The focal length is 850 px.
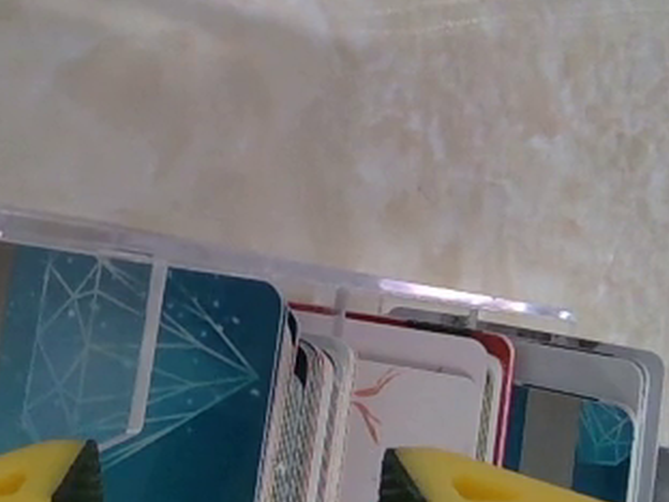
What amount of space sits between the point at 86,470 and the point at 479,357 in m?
0.065

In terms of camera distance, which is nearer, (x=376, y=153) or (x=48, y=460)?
(x=48, y=460)

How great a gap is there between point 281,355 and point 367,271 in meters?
0.128

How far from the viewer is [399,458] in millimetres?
90

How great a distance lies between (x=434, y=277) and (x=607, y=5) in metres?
0.188

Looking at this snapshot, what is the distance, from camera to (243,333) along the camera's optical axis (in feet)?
0.343

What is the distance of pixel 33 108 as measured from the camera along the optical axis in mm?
137

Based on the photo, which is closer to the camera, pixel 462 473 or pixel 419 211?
pixel 462 473

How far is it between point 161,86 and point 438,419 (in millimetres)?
81

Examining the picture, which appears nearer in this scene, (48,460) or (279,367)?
(48,460)

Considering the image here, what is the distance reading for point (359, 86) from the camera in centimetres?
22.0

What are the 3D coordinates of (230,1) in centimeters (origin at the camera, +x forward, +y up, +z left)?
(17.5, 5.3, 2.2)

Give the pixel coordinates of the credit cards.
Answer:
(174, 395)

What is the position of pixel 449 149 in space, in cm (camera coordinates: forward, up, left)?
(26.4, 3.2, -3.5)

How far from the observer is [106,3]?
0.484 ft

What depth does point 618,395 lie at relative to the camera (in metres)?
0.140

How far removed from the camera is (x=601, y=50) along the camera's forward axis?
0.376 meters

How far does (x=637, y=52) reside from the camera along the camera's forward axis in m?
0.422
